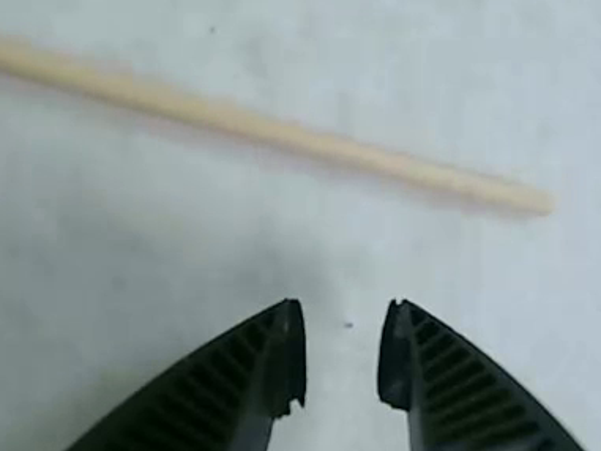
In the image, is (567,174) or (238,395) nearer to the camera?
(238,395)

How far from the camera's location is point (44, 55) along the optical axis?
0.458 feet

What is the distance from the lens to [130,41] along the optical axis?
14.4cm

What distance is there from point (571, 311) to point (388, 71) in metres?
0.07

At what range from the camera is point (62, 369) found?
0.14 m

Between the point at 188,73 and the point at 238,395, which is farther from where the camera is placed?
the point at 188,73

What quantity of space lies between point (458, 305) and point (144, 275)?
7.1 centimetres

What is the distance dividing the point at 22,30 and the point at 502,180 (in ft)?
0.35

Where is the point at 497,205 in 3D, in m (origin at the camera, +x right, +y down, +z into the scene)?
(0.047, -0.005, 0.168)

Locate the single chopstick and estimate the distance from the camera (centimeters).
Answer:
(194, 112), 14.7 centimeters

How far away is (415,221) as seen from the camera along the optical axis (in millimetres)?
162

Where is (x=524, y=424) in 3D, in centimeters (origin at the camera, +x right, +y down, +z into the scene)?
(3.0, 2.7, 9.6)

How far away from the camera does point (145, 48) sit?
0.14m

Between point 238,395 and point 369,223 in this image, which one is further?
point 369,223

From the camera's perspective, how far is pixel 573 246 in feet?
0.57

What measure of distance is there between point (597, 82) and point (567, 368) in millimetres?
70

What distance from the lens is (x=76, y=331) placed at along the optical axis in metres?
0.14

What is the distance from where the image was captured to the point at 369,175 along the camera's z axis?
0.521 feet
